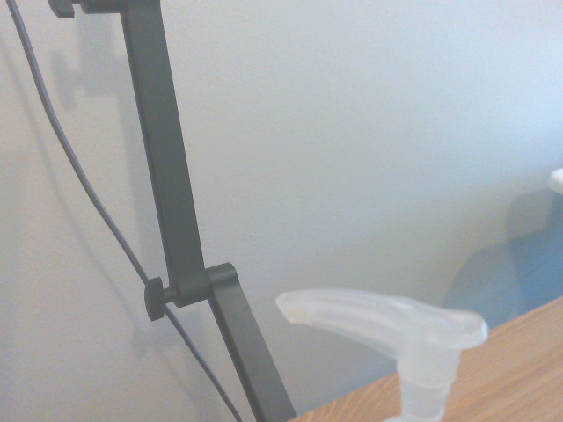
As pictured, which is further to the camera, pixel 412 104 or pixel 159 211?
pixel 412 104

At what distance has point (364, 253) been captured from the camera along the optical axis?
783 mm

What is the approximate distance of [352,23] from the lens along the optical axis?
2.086 ft

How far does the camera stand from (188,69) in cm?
55.9

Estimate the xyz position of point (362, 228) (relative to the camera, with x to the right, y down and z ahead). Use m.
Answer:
(0.120, 0.016, 0.763)

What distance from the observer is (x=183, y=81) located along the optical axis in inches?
22.05

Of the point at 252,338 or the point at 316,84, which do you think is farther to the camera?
the point at 316,84

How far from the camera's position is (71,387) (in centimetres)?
62.7

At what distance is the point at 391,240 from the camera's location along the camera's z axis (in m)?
0.80

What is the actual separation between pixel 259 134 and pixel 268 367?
0.977 ft

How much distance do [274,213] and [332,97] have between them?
16.2 cm

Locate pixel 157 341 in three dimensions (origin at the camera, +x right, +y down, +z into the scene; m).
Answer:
(-0.151, 0.155, 0.665)

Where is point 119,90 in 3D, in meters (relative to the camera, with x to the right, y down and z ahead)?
(-0.159, -0.126, 0.534)

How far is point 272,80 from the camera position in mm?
610

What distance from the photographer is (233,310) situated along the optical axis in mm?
436

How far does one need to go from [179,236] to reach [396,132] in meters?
0.41

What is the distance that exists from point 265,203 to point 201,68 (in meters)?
0.18

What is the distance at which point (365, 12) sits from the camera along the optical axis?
0.64m

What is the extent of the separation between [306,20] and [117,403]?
0.51m

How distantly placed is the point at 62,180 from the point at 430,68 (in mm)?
486

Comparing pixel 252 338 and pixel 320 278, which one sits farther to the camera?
pixel 320 278
